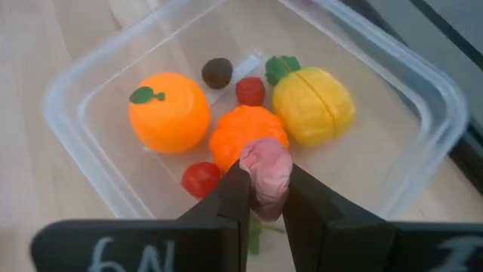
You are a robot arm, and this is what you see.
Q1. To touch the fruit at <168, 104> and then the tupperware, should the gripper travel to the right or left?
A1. right

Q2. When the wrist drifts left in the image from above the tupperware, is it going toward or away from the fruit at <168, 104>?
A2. toward

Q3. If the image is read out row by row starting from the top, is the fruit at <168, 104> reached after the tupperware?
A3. no

